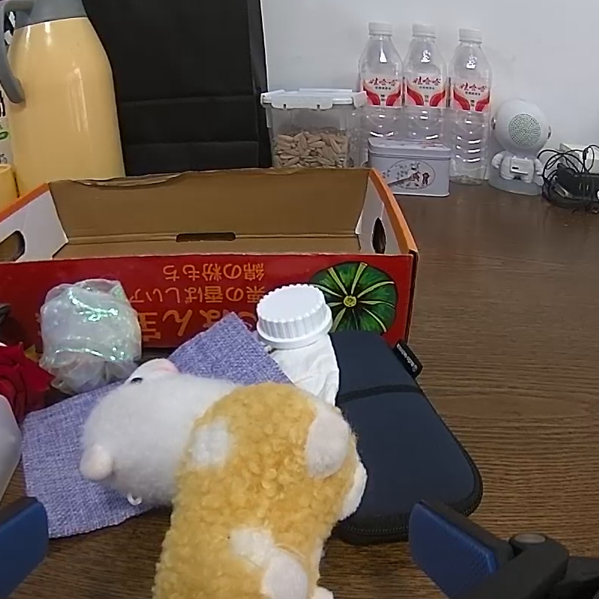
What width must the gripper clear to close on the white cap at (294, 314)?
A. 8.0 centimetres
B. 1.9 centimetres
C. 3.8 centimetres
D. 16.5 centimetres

C

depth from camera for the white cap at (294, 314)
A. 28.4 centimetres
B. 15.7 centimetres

A

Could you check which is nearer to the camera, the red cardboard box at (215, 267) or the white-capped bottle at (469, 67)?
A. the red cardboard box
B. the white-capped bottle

A

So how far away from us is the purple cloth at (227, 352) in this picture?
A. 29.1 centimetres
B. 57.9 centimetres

A

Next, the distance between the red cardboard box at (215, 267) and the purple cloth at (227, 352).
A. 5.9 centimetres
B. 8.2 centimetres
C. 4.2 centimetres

A

